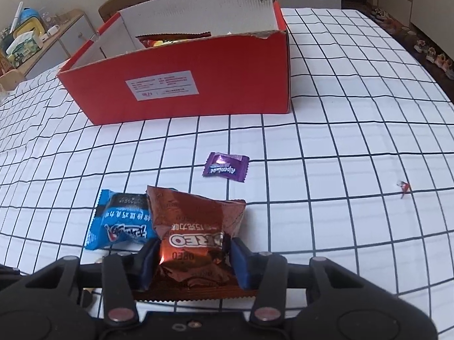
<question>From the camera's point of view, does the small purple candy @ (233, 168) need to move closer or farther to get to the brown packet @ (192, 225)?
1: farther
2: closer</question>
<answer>2</answer>
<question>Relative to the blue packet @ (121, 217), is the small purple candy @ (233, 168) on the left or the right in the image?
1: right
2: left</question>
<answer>1</answer>
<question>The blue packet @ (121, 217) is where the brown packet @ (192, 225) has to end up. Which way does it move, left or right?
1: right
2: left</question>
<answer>2</answer>
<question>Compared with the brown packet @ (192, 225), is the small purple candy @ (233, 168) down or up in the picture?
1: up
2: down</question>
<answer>1</answer>
